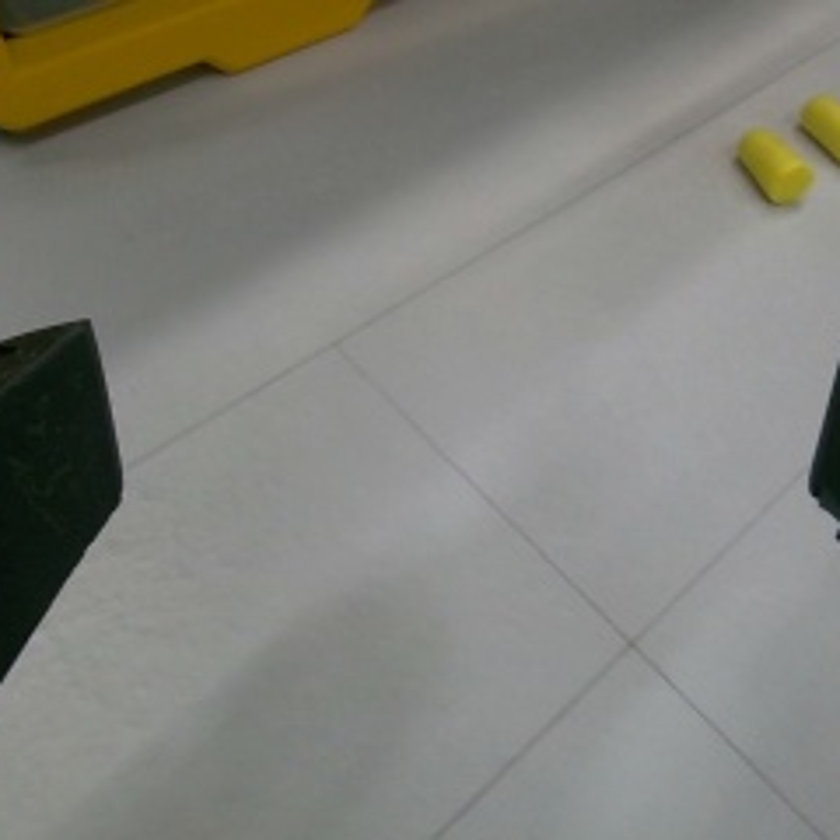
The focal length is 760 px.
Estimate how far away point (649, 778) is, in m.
0.130
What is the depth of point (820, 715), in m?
0.138
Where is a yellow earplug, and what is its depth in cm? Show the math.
Position in the image: (782, 173)
Edges: (743, 138), (800, 195)
Size in the image = √((800 - 743)² + (195 - 138)²) = 81 px
Real size ≈ 2.4 cm
Depth = focal length × real size / size in the image = 760 × 2.4 / 81 = 22.5 cm
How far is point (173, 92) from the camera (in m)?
0.229
